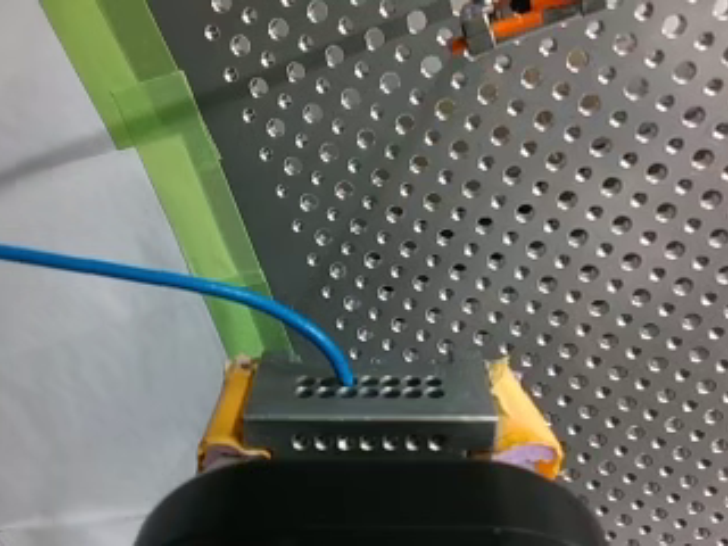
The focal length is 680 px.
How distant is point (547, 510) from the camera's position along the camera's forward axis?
8.1 cm

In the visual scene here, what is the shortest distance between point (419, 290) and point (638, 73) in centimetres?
14.3

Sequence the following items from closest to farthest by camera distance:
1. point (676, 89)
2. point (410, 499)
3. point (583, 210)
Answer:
point (410, 499) → point (676, 89) → point (583, 210)

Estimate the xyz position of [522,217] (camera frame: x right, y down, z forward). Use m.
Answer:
(0.078, -0.027, 0.339)

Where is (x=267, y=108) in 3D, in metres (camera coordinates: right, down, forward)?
(-0.047, -0.080, 0.333)

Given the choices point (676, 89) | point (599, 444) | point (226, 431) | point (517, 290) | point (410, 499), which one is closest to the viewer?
point (410, 499)

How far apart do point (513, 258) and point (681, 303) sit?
0.280ft

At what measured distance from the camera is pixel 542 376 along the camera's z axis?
37.0 centimetres

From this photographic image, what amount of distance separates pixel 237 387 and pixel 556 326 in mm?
268

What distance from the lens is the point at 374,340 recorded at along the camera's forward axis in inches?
14.84

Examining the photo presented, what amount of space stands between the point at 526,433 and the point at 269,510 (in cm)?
5.0

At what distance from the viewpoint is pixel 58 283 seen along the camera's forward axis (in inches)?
15.76

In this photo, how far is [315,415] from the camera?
0.347ft

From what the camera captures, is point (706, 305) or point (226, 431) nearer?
point (226, 431)

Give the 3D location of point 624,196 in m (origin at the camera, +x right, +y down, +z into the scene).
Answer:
(0.122, -0.036, 0.325)

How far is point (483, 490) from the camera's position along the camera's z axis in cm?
8.2

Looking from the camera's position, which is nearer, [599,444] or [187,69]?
[187,69]

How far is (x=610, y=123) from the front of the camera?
0.312 m

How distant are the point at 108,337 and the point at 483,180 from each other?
243mm

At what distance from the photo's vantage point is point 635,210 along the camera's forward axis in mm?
327

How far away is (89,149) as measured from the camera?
0.357 m

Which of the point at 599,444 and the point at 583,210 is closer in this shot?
the point at 583,210

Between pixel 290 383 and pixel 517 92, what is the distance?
23.7 centimetres
